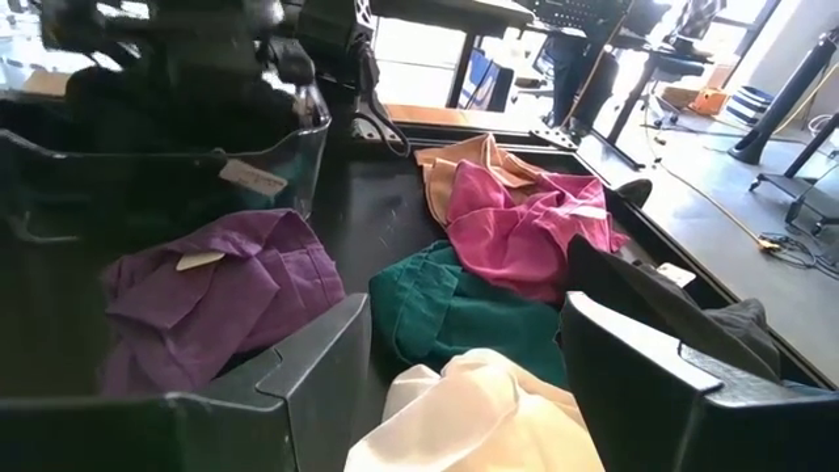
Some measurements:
1. How much approach distance remains between the fingertips and the dark towel near 656,304 (inches)? Round it.
7 inches
2. How far in front of the tool tip does the purple towel near 198,260 sit along the approach axis, ignoring sideways offset (inches)? Round it.
7 inches
3. Left or right of the gripper: the dark towel near 656,304?
right
4. Is the purple towel near 198,260 right of the gripper or left of it?
left
